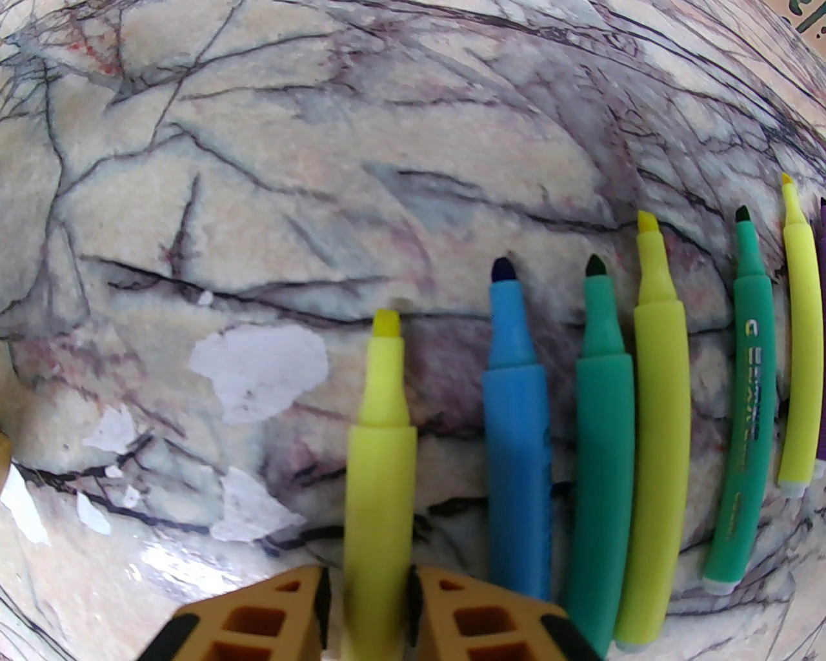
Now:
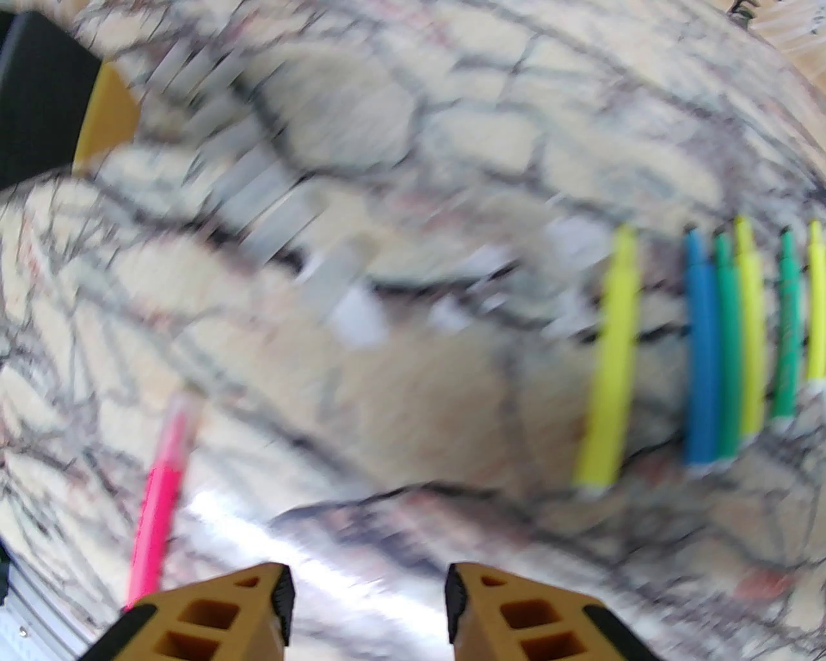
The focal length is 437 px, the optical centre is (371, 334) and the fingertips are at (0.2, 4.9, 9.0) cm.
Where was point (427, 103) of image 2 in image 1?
[62, 186]
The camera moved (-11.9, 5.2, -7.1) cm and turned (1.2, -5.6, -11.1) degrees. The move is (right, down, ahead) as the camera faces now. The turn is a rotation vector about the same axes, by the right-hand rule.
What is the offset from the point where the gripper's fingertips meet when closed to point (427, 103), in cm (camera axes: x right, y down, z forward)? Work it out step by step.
In image 1: (62, 186)
Lens distortion: too large to triangulate
Depth by eye ~ 20.4 cm
Right of the camera ~ 3.0 cm
Down from the camera ~ -12.2 cm
From the fingertips = (right, down, depth) - fingertips = (3.0, -12.2, 20.4) - (0.2, 4.9, 9.0) = (2.8, -17.1, 11.4) cm
Between the fingers? no
